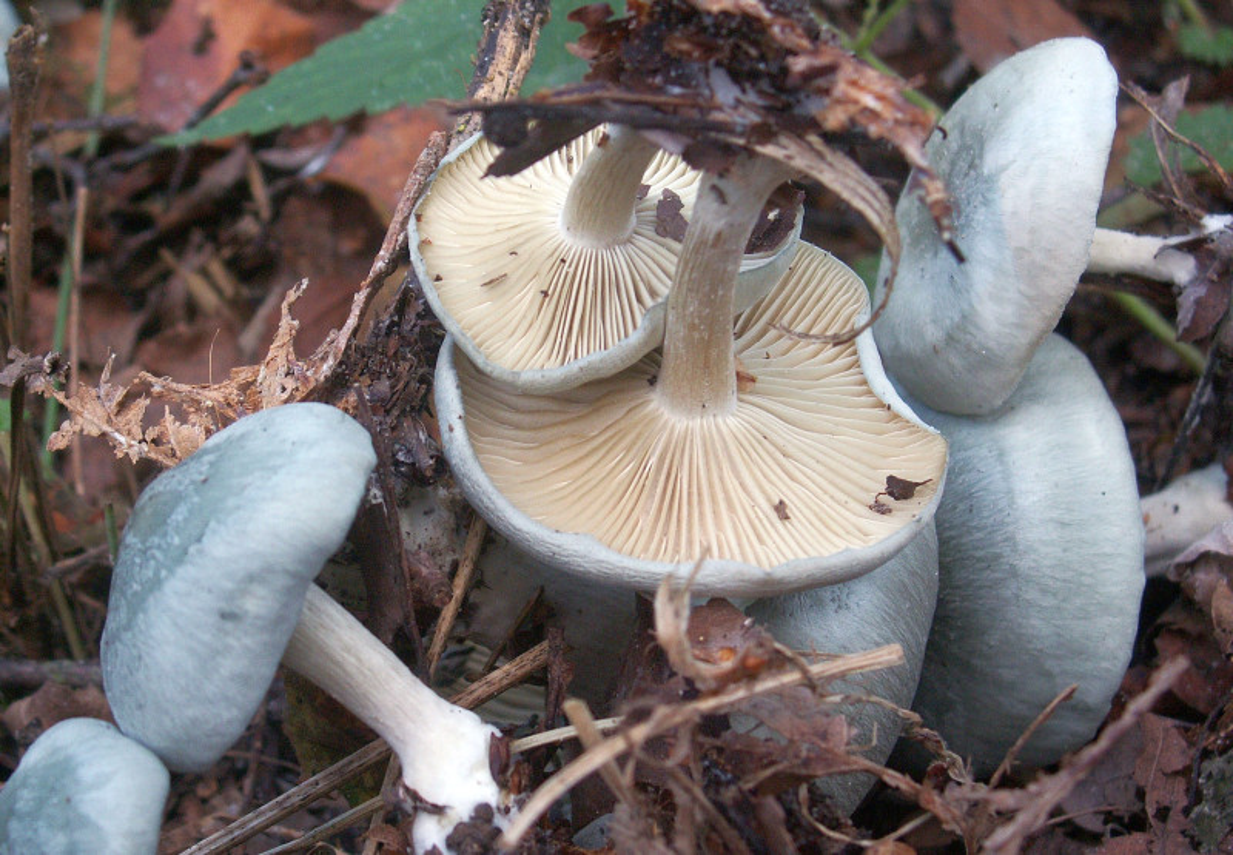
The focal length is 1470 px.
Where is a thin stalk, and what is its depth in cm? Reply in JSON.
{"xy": [711, 287], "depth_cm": 15.9}
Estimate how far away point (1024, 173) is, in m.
0.172
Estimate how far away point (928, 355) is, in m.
0.189
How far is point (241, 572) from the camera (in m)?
0.143
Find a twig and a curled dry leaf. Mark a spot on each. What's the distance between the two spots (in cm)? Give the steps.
Twig: at (458, 592), depth ≈ 18.6 cm
Curled dry leaf: at (173, 398), depth ≈ 18.0 cm
Difference in the image plane ≈ 4.2 cm
Depth difference = 18.6 − 18.0 = 0.6 cm
Distance = √(difference in the image plane² + depth difference²) = √(4.2² + 0.6²) = 4.2 cm
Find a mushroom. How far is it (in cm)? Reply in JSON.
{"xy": [709, 432], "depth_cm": 17.0}
